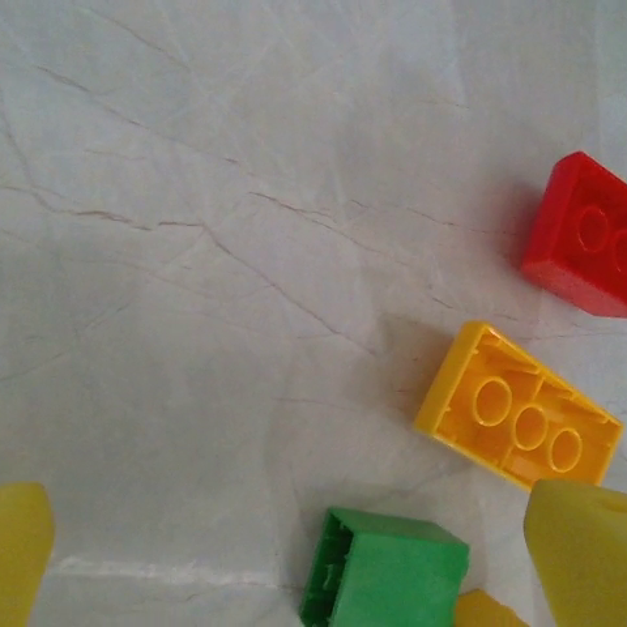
Prompt: In the camera image, which one lacks the other on its left side: the yellow brick near column 517, row 421 or the green brick near column 389, row 568?
Response: the green brick

Prompt: To measure how far the red brick near column 601, row 235 is from the gripper, holding the tape's zero end at the red brick near column 601, row 235, which way would the tape run as seen from the camera, right or left?
Response: left

Prompt: If this photo were placed immediately to the left of another photo, would the yellow brick near column 517, row 421 be closer to the join than to this photo's outer edge?
Response: yes

Prompt: To close the gap between the red brick near column 601, row 235 and the green brick near column 389, row 568 by moving only the red brick near column 601, row 235, which way should the arm slide it in the image, left or right?
Response: left

Prompt: Once the picture is rotated 180 degrees, which would have the larger top-origin y pixel value, the yellow brick near column 517, row 421 or the green brick near column 389, row 568?
Response: the yellow brick

